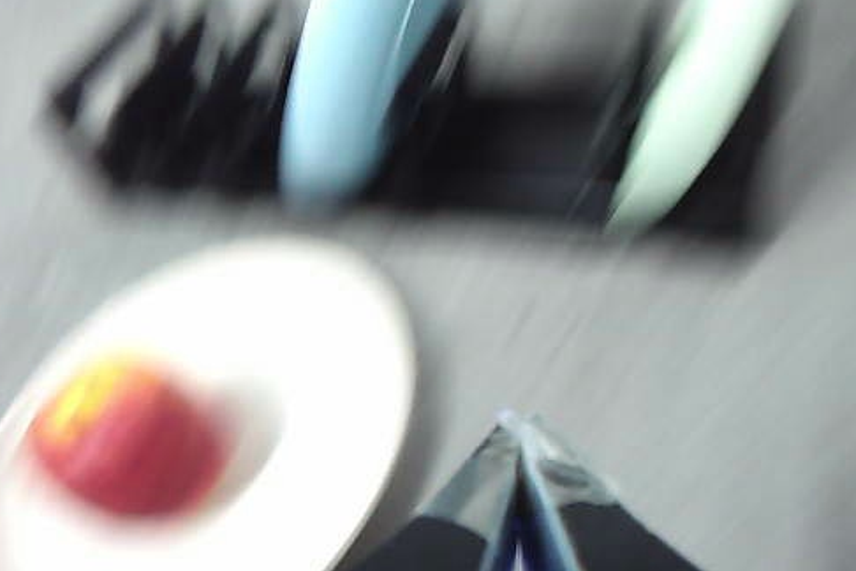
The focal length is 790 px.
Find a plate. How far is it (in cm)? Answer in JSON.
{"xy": [323, 379], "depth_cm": 37.5}
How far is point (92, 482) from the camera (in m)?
0.300
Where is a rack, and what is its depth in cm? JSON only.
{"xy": [508, 152], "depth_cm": 46.7}
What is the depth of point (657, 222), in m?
0.371
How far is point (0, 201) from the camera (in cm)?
54.1
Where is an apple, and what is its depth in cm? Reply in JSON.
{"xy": [129, 436], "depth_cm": 30.7}
